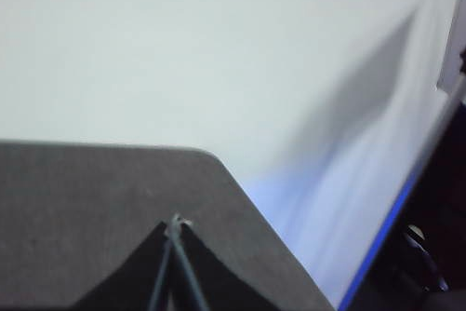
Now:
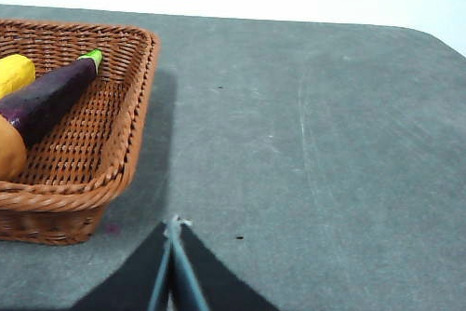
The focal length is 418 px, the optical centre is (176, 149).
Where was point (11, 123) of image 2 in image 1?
out of view
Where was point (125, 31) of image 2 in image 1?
out of view
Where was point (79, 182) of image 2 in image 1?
out of view
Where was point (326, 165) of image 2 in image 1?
out of view
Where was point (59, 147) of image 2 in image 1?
out of view
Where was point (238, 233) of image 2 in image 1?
out of view
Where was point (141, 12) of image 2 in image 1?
out of view
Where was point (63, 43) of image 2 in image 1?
out of view
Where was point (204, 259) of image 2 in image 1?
on the gripper
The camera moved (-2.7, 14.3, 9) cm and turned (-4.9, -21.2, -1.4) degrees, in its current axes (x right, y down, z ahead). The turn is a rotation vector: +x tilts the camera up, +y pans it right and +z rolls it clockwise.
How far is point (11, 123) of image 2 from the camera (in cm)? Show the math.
In image 1: out of view, so can't triangulate
Depth by eye ~ 30.8 cm
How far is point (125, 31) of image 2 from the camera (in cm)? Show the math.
In image 1: out of view, so can't triangulate
Depth by eye ~ 44.8 cm
